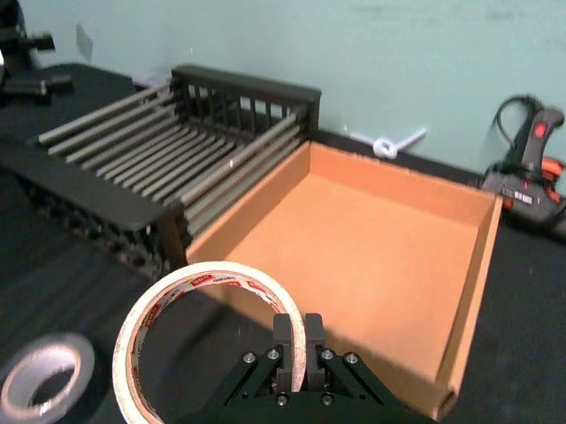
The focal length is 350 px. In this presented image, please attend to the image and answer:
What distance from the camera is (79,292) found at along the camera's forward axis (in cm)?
28.8

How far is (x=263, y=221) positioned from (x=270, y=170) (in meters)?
0.05

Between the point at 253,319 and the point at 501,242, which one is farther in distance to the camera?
the point at 501,242

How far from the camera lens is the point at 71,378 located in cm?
20.9

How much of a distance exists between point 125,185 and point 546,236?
42.9 cm

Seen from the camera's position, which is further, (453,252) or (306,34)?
(306,34)

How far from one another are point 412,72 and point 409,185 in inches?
5.46

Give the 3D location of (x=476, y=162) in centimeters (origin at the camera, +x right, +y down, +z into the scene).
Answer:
(22.4, -6.5, 40.6)

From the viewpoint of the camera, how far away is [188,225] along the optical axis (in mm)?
268

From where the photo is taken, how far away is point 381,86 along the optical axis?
16.60 inches

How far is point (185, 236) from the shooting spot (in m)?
0.27

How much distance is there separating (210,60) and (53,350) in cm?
48.3

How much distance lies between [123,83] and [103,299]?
545 mm

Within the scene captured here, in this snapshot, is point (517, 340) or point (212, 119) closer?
point (517, 340)

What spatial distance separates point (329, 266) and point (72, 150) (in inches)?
11.91

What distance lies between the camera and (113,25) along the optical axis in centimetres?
66.2

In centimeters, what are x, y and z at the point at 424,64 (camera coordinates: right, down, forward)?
(15.3, -16.7, 37.9)

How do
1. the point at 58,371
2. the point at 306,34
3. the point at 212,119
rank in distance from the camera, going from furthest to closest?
1. the point at 212,119
2. the point at 306,34
3. the point at 58,371

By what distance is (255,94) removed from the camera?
1.332 feet

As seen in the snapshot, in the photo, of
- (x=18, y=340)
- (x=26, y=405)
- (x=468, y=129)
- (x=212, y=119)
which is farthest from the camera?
(x=212, y=119)

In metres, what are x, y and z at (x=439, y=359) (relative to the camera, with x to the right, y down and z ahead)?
(0.106, 0.098, 0.236)

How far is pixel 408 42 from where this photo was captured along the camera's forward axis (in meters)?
0.38

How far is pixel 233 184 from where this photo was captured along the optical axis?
0.981ft
